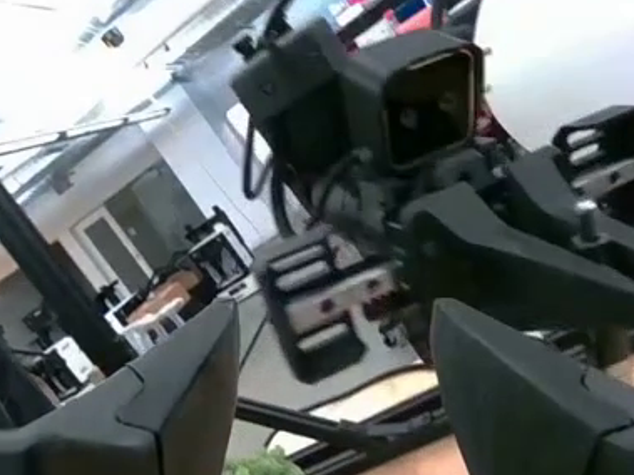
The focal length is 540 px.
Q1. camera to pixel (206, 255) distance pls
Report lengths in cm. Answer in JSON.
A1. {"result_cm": 564.5}

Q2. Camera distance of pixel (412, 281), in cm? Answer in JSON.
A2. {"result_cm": 20.7}

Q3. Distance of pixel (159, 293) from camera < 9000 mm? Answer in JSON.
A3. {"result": true}

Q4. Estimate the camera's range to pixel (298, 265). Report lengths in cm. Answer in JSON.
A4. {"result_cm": 21.0}

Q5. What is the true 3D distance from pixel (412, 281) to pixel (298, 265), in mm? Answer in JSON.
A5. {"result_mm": 43}

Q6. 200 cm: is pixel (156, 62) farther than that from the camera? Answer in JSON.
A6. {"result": true}

